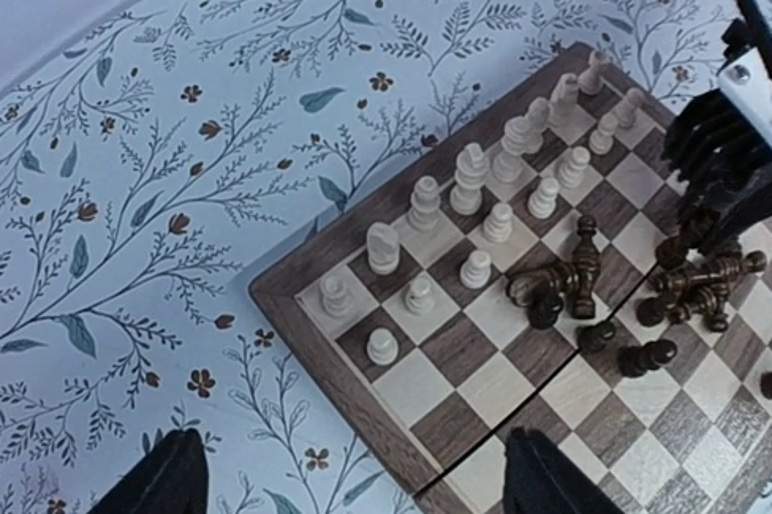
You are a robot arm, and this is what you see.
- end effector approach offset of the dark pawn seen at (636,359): 0.11 m.
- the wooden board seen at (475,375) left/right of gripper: Right.
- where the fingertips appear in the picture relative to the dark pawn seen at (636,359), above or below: Below.
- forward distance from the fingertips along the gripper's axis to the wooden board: 0.13 m.
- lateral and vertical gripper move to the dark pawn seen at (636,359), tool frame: Right: 0.14 m and down: 0.09 m.
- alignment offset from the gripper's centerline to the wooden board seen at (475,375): Right: 0.06 m and down: 0.11 m.
